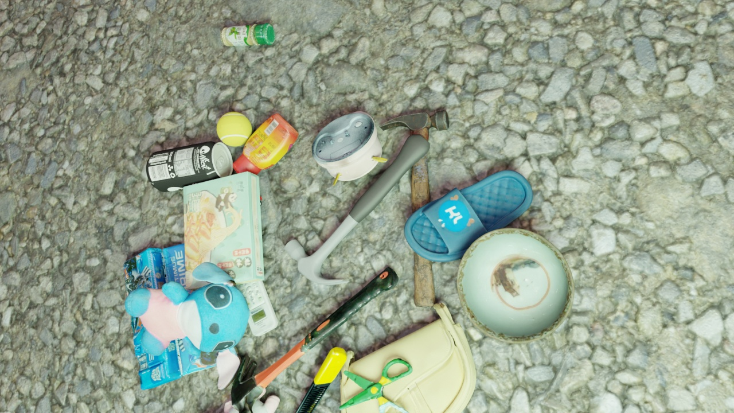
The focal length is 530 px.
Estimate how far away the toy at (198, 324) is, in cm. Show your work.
Endpoints: (217, 266), (218, 388)
Physical size ≈ 20.5 cm
Apparent size = √((218 − 217)² + (388 − 266)²) = 122 px
Distance = focal length × physical size ÷ apparent size = 530 × 20.5 ÷ 122 = 89.1 cm
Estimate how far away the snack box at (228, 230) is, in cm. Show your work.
Endpoints: (236, 173), (236, 284)
Physical size ≈ 19.8 cm
Apparent size = 284 − 173 = 111 px
Distance = focal length × physical size ÷ apparent size = 530 × 19.8 ÷ 111 = 94.5 cm
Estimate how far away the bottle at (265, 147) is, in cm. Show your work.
Endpoints: (235, 173), (287, 121)
Physical size ≈ 13.6 cm
Apparent size = √((287 − 235)² + (173 − 121)²) = 74 px
Distance = focal length × physical size ÷ apparent size = 530 × 13.6 ÷ 74 = 97.4 cm
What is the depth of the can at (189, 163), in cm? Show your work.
Endpoints: (146, 174), (232, 157)
Physical size ≈ 16.6 cm
Apparent size = √((232 − 146)² + (174 − 157)²) = 88 px
Distance = focal length × physical size ÷ apparent size = 530 × 16.6 ÷ 88 = 100.0 cm
